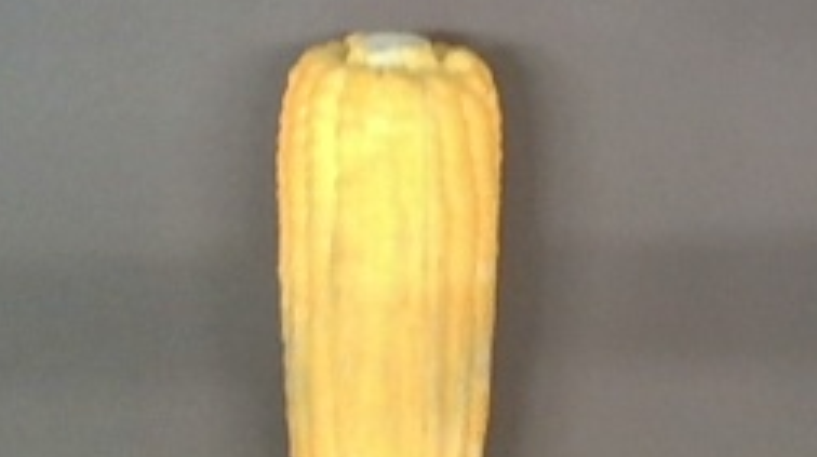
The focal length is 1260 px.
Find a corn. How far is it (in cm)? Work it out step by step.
Position in the image: (387, 134)
Endpoints: (286, 345), (487, 345)
Apparent span = 487 - 286 = 201 px
Real span ~ 4.6 cm
Depth = focal length * real span / apparent span = 1260 * 4.6 / 201 = 28.8 cm
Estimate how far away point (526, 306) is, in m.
0.329
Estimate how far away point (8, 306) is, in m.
0.327
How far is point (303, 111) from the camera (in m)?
0.277
